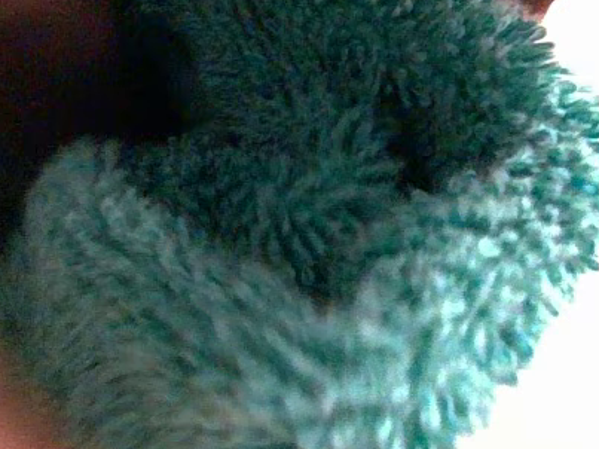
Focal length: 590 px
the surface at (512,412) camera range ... 49.1 centimeters
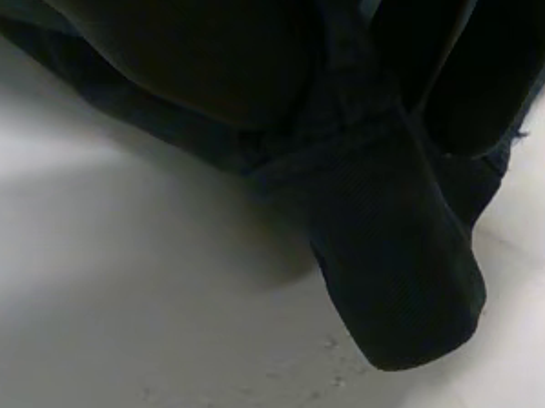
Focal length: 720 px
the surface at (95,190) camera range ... 14.7 centimeters
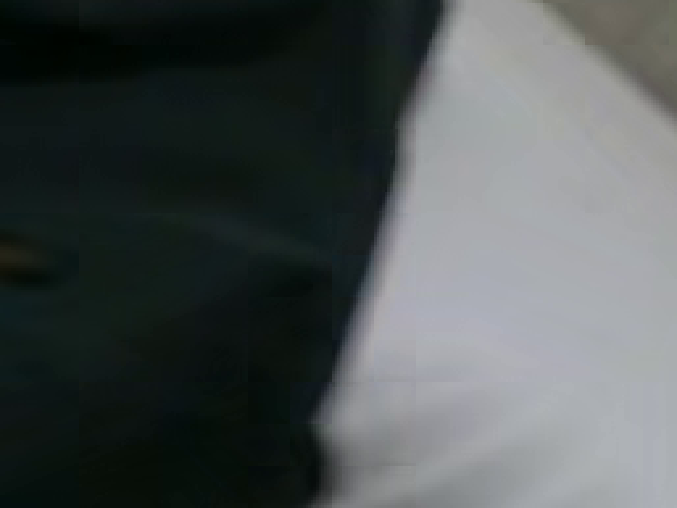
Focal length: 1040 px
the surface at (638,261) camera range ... 49.0 centimeters
